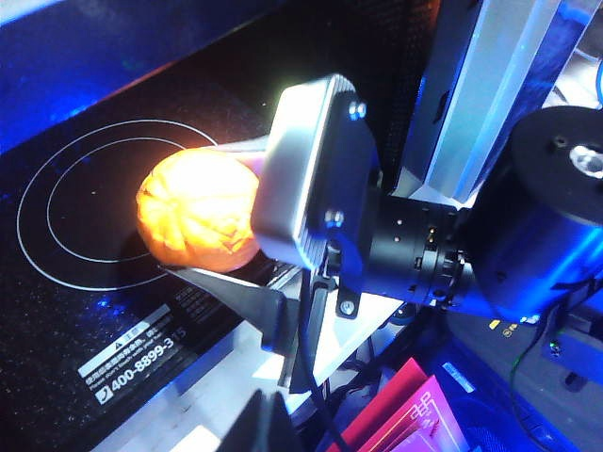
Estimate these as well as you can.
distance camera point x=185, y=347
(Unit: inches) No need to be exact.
10
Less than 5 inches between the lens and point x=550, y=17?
no
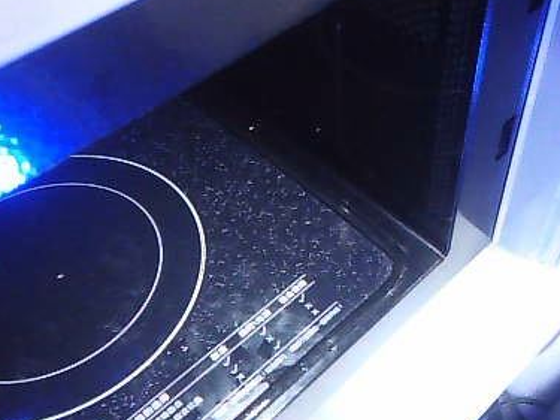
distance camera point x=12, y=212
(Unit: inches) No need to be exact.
15
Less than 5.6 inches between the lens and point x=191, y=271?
no
